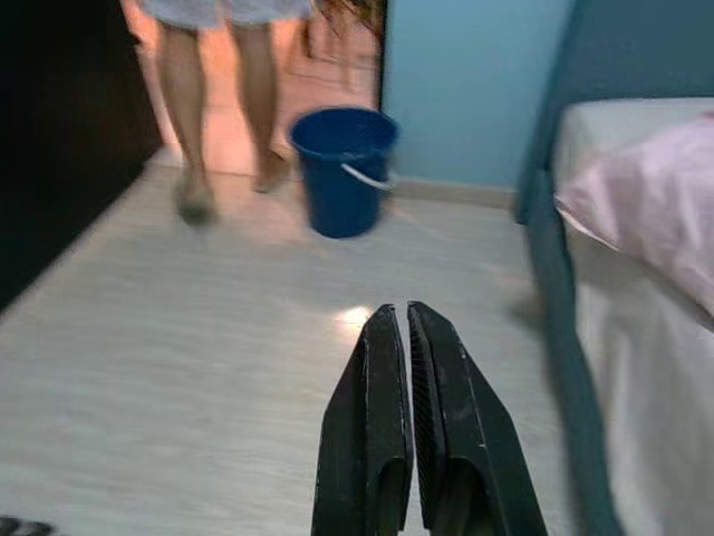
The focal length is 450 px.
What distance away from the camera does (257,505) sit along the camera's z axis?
2.576 ft

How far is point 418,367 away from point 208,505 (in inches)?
33.51

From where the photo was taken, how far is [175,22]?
1.09 meters

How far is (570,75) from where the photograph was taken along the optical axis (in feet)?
3.54

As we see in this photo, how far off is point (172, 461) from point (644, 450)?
2.480 feet

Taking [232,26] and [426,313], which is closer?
[426,313]

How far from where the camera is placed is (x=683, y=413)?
0.51 m

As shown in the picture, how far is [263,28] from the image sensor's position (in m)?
1.19

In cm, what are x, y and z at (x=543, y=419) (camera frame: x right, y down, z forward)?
(37.4, 30.9, 89.8)

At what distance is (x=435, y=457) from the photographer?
7.1cm

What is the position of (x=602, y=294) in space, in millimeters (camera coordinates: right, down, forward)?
(385, 49, 704)

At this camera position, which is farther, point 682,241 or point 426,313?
point 682,241

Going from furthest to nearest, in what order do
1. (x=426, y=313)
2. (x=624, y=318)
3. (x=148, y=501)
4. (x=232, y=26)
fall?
1. (x=232, y=26)
2. (x=148, y=501)
3. (x=624, y=318)
4. (x=426, y=313)

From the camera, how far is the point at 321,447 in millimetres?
77

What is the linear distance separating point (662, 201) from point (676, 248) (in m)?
0.06

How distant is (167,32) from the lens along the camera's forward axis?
1.11 meters

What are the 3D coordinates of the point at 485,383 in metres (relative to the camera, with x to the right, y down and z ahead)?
(0.024, 0.022, 0.082)

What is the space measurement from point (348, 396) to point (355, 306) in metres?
1.03

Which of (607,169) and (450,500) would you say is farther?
(607,169)

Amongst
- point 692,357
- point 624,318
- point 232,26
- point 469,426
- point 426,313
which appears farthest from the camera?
point 232,26

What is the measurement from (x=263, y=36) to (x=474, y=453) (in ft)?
4.33

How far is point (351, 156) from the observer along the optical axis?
43.70 inches
